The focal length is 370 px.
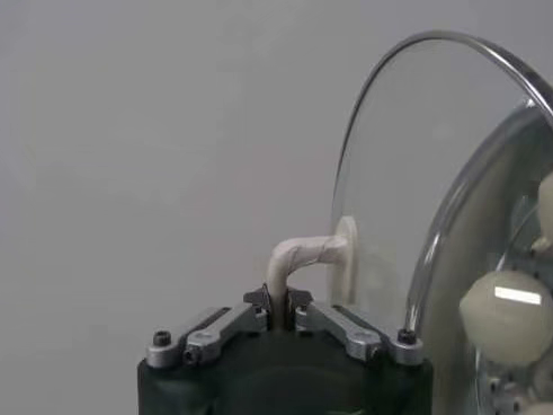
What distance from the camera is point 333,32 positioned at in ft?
1.995

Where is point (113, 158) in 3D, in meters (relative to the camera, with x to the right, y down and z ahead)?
(-0.253, -0.075, 0.558)

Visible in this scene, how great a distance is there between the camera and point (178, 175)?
56.7cm

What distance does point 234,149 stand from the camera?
1.891 ft

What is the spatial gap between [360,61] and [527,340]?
46.1cm

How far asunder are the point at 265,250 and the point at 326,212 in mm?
109

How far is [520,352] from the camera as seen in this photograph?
0.286 m

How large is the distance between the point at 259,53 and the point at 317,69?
95 millimetres

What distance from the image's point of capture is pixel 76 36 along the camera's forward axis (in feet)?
1.894

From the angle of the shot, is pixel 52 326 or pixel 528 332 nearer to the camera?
pixel 528 332

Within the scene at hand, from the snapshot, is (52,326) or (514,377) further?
(52,326)

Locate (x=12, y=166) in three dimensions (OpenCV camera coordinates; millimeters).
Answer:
(-393, -61, 526)

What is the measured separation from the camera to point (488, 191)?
339 millimetres

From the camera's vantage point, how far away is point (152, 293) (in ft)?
1.768

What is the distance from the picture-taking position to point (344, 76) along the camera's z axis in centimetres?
59.8

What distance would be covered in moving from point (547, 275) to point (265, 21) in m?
0.522

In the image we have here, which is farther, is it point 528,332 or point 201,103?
point 201,103

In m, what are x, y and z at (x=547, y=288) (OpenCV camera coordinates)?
(0.209, 0.062, 0.298)

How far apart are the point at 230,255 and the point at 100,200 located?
8.43 inches

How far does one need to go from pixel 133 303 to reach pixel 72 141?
26.4 centimetres

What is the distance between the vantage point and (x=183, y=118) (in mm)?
578
